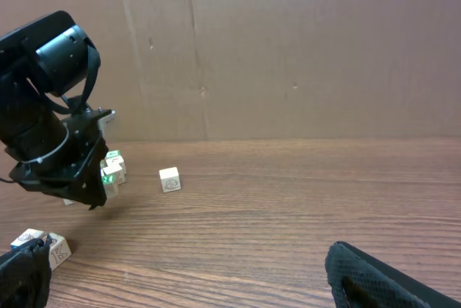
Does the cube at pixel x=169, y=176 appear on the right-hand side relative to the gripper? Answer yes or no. no
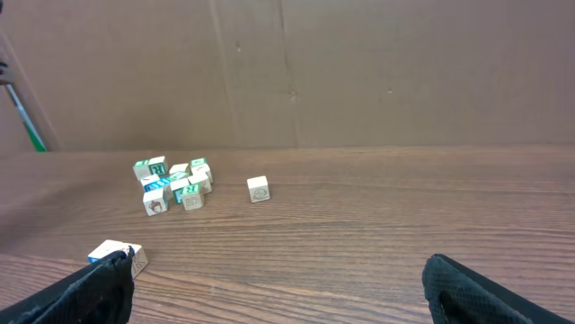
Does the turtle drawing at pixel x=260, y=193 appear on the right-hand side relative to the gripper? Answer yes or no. no
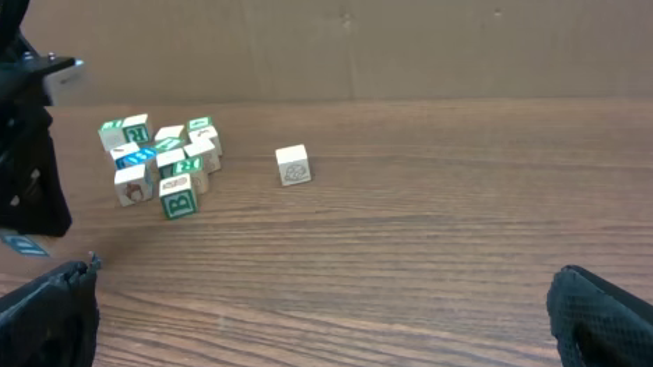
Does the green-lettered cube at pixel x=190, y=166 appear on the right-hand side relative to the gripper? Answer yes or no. no
